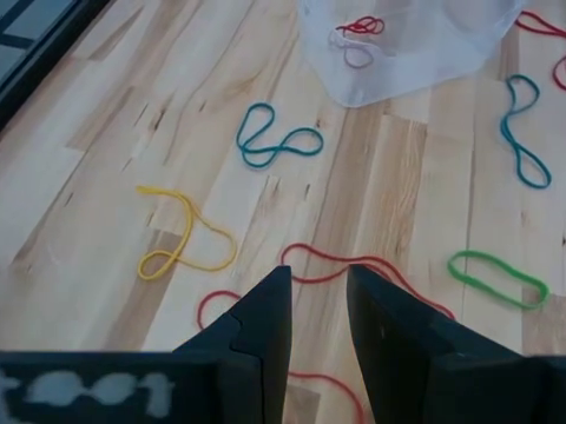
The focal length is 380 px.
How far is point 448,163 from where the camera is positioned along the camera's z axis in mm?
348

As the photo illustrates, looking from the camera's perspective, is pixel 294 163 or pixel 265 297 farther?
pixel 294 163

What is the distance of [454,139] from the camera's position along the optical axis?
361 millimetres

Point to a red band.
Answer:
(367, 258)

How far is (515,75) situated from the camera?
40.1 centimetres

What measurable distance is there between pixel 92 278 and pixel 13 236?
0.282 ft

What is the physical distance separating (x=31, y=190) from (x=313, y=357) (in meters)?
0.287

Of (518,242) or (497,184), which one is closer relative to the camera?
(518,242)

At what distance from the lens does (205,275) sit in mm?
301

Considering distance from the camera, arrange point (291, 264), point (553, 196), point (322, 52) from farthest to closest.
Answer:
point (322, 52) → point (553, 196) → point (291, 264)

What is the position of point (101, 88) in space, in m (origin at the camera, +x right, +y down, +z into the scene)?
(-0.191, -0.130, 0.405)

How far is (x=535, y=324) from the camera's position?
0.903 ft

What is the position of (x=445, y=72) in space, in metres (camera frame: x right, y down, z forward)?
(0.174, -0.150, 0.406)

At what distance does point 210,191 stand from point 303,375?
17.1cm

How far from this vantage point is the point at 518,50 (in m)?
0.421

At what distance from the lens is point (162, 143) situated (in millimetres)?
367

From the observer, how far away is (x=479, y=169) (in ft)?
1.129

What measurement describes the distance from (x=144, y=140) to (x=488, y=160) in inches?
12.78
